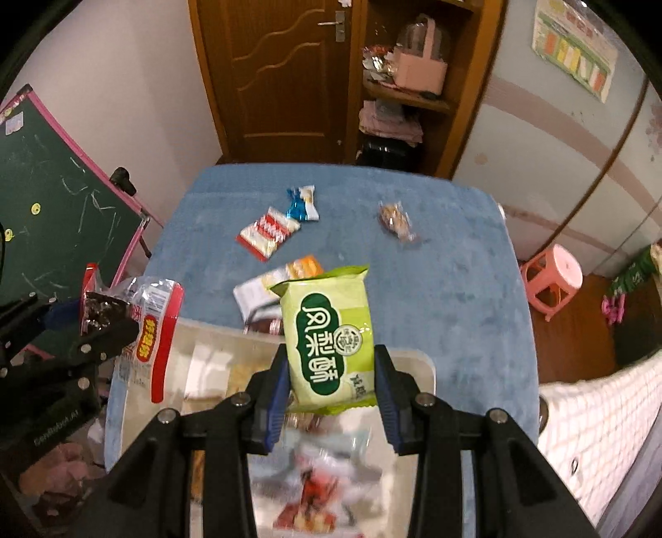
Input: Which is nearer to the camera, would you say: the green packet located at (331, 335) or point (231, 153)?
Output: green packet located at (331, 335)
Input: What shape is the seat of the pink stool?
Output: Round
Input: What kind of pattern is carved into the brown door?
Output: Wavy-edged panels
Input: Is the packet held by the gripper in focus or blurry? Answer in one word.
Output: Focus
